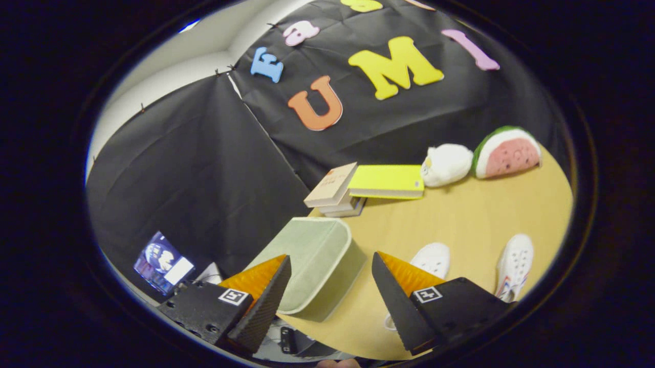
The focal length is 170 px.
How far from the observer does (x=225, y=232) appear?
2.751 feet

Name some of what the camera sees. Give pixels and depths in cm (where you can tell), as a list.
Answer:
- pale green fabric storage box [312, 260]: 28.0 cm
- white plush toy [446, 164]: 40.5 cm
- wooden table [471, 214]: 30.3 cm
- yellow notebook [389, 181]: 52.5 cm
- screen [162, 263]
- watermelon-slice plush [506, 153]

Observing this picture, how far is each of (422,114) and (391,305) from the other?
74.9 cm

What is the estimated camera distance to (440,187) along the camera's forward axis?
468 millimetres

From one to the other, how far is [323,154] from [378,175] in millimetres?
476

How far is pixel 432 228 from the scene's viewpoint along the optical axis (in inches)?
13.90

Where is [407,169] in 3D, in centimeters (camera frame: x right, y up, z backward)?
(27.6, 7.6, -55.7)

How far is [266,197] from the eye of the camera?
3.356 ft

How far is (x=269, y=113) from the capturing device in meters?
0.918

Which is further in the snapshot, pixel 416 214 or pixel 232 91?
pixel 232 91

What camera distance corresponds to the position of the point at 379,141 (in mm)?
744

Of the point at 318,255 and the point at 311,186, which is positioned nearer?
the point at 318,255

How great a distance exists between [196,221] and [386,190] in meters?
1.048

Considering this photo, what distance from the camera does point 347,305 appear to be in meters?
0.271

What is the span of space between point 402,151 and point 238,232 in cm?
108.1

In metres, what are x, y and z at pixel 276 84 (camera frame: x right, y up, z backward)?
(-0.346, 0.742, -0.781)

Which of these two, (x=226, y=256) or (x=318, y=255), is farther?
(x=226, y=256)

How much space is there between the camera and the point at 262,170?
102.4 centimetres
